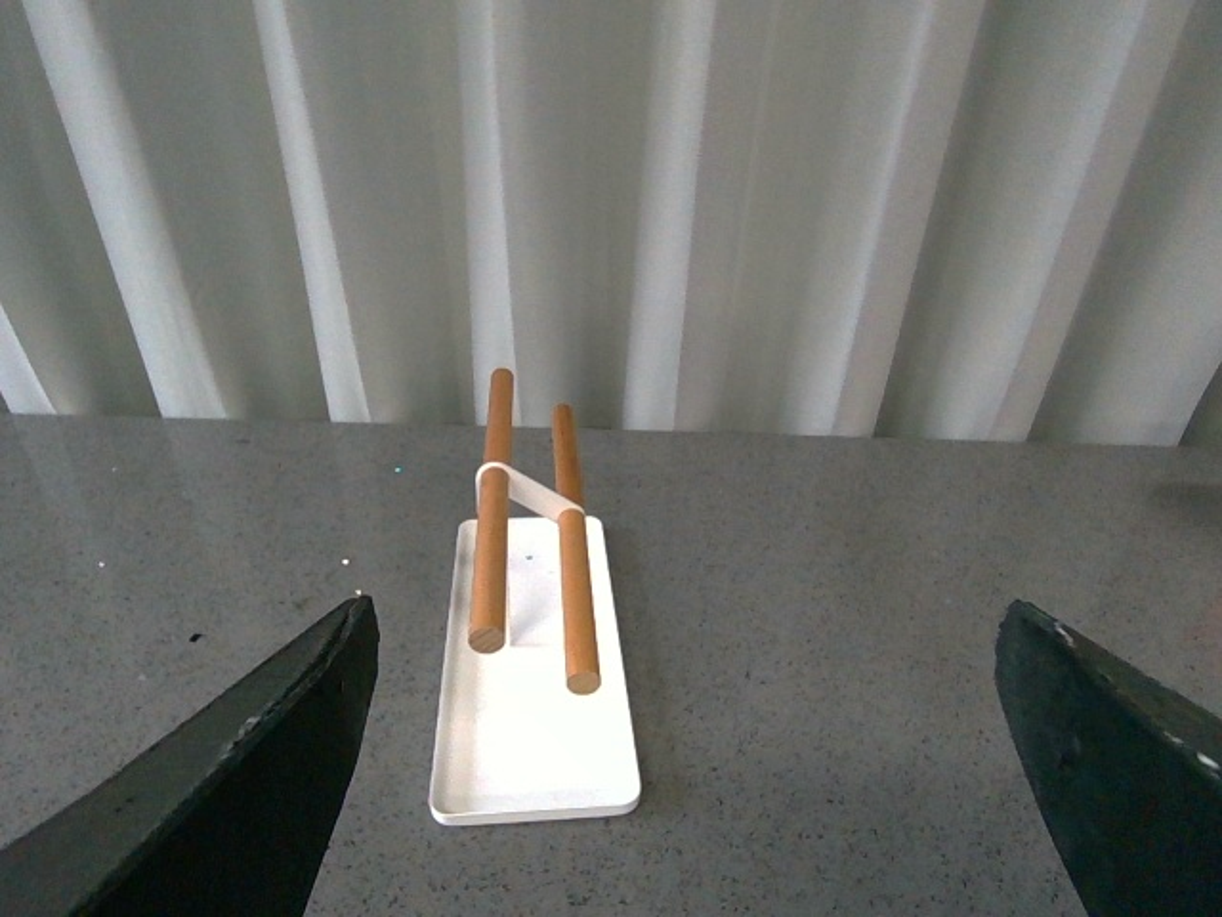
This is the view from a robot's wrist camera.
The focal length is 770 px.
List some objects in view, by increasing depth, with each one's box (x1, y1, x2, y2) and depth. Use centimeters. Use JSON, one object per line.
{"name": "brown wooden rod", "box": [468, 369, 514, 653], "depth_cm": 31.9}
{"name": "brown wooden rod", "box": [552, 405, 601, 695], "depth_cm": 32.9}
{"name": "white strap", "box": [475, 462, 584, 522], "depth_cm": 40.6}
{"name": "white tray", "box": [430, 518, 640, 825], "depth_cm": 42.2}

